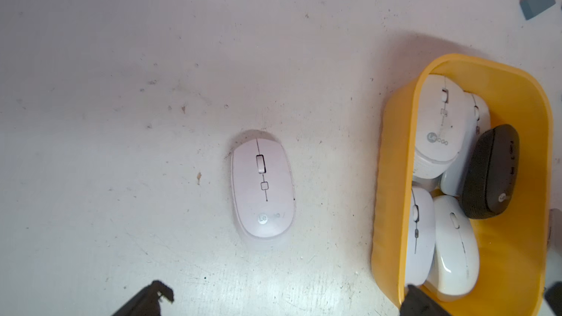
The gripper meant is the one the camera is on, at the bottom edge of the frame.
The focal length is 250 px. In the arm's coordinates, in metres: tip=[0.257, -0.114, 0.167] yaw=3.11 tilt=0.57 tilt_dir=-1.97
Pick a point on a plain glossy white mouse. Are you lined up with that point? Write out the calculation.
Plain glossy white mouse: pixel (262, 188)
Where the gripper would land: (246, 230)
Offset right in the image ~ 0.014 m
Offset up in the image ~ 0.034 m
Image right, in the arm's axes = (cos(yaw), sin(yaw)) = (cos(3.11), sin(3.11)) = (-1.000, 0.032)
Image up, in the arm's axes = (-sin(yaw), cos(yaw)) = (-0.032, -1.000)
Move = offset right * image right + offset up * image up = 0.014 * (-1.000, 0.032) + 0.034 * (-0.032, -1.000) = (-0.015, -0.034) m
Target = tip + move = (0.257, -0.114) + (-0.015, -0.034) = (0.242, -0.148) m
Distance to move = sqrt((-0.015)**2 + (-0.034)**2) = 0.037 m
Lined up (within 0.02 m)? 0.037 >= 0.02, so no
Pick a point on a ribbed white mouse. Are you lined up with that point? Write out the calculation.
Ribbed white mouse: pixel (422, 221)
Where the gripper would land: (246, 230)
Offset right in the image ~ 0.176 m
Offset up in the image ~ 0.002 m
Image right, in the arm's axes = (cos(yaw), sin(yaw)) = (cos(3.11), sin(3.11)) = (-1.000, 0.032)
Image up, in the arm's axes = (-sin(yaw), cos(yaw)) = (-0.032, -1.000)
Move = offset right * image right + offset up * image up = 0.176 * (-1.000, 0.032) + 0.002 * (-0.032, -1.000) = (-0.176, 0.004) m
Target = tip + move = (0.257, -0.114) + (-0.176, 0.004) = (0.081, -0.110) m
Distance to move = sqrt((-0.176)**2 + 0.004**2) = 0.176 m
Lined up (within 0.02 m)? 0.176 >= 0.02, so no
